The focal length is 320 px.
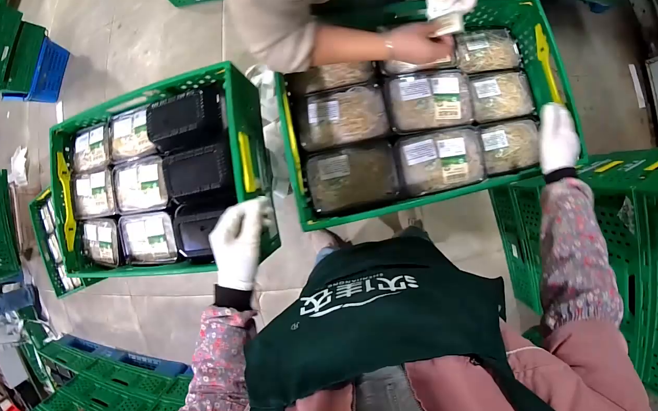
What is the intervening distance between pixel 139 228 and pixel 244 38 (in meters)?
0.528

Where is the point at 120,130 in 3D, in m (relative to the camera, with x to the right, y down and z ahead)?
(-0.548, -0.173, 0.685)

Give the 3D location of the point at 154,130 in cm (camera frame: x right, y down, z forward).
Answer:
(-38.0, -14.7, 60.1)

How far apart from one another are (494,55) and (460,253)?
0.997 m

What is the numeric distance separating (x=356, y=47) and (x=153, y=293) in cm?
161.6

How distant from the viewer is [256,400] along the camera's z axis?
0.800 ft

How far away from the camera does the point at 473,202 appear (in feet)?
4.413

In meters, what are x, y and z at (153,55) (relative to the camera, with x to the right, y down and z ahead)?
(-1.024, -0.791, 1.464)

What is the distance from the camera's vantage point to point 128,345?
1.601 meters

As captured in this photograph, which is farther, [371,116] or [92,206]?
[92,206]

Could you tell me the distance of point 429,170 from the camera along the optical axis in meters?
0.621

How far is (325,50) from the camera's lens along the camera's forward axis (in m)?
0.438

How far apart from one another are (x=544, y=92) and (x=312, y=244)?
43.13 inches

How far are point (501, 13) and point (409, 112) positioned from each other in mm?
356

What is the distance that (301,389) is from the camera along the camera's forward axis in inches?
9.54

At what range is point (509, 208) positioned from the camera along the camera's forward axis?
1.208 metres

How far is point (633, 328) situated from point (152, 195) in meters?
1.312

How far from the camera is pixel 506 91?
657 mm

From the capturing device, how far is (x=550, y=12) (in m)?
1.226
